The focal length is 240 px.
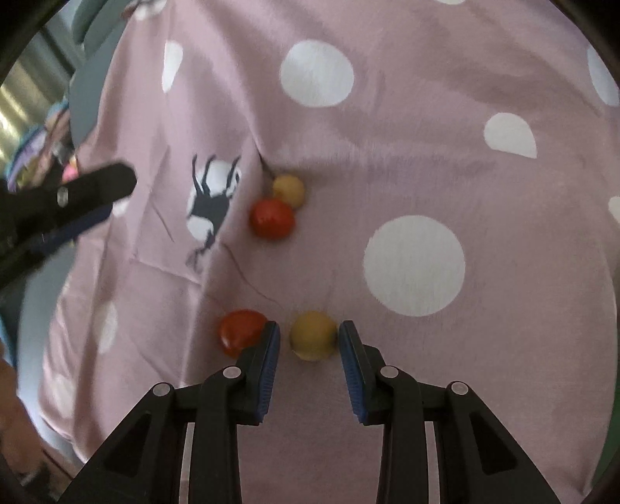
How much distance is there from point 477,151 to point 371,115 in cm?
9.3

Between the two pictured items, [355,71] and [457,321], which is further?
[355,71]

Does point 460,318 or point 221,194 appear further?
point 221,194

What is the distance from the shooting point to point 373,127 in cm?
16.1

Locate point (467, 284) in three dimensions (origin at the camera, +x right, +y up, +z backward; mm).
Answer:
(99, -12, -125)

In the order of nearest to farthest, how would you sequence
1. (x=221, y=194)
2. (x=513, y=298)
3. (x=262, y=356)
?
1. (x=262, y=356)
2. (x=513, y=298)
3. (x=221, y=194)

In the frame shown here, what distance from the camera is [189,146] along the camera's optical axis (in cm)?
19.1

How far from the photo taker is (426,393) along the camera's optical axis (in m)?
0.068

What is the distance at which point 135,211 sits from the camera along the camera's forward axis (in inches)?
8.85

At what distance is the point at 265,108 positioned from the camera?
0.529 ft

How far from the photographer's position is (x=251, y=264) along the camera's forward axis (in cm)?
16.4

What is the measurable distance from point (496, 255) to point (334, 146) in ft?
0.451

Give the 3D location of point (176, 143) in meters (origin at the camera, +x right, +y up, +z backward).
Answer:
(-0.140, 0.129, -0.200)

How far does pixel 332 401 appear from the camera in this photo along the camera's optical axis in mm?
119

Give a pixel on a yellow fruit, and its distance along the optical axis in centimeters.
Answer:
(288,190), 16.6 centimeters

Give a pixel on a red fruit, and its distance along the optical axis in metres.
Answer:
(272, 218), 0.157 metres

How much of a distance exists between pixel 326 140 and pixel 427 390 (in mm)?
167

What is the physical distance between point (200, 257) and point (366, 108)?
0.620ft

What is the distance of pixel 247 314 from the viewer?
13.1 cm
